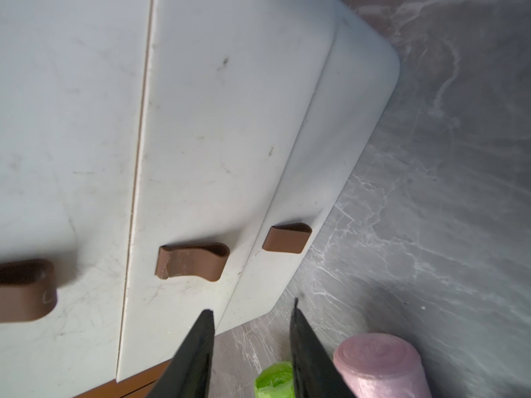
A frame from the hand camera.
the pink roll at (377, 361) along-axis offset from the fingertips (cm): 1.3
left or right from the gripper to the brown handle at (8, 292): left
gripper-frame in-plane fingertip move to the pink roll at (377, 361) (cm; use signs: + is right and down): [7.2, 4.9]
